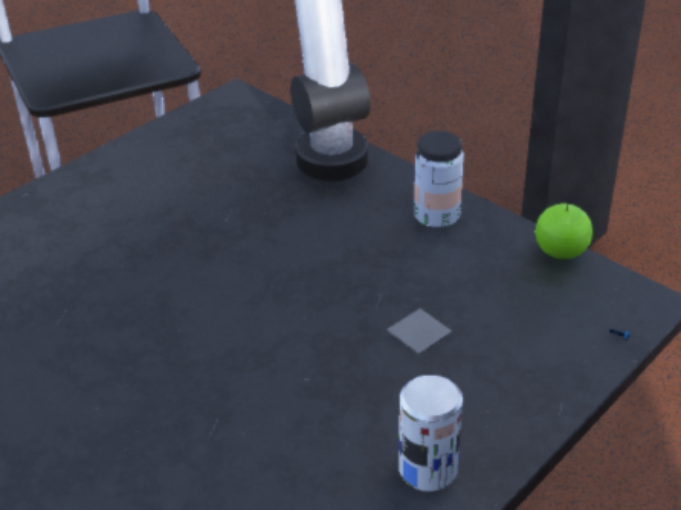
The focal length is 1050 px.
the tile seen at column 419, row 332 vs the can seen at column 429, row 432 nearer camera ... can
measured distance the can seen at column 429, row 432 to the tile seen at column 419, row 332 (metres) ... 0.27
straight-line distance the jar seen at column 438, row 179 to the point at column 315, row 174 (metres) ... 0.24
the jar seen at column 438, row 179 depth value (metres) ... 1.46
sensor-to-point at column 223, row 211 distance (metres) ... 1.56
